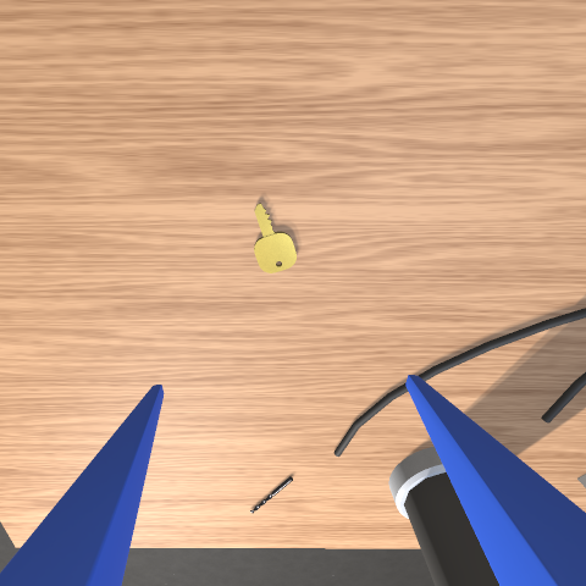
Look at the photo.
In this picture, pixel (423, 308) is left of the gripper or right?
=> Right
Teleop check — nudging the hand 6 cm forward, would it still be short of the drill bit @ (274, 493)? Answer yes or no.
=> Yes
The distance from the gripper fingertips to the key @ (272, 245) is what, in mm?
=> ~109 mm
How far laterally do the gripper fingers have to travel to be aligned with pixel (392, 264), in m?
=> Right by 0.081 m
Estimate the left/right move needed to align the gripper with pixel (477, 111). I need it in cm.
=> Right by 11.0 cm
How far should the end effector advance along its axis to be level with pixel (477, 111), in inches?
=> ~4.5 in
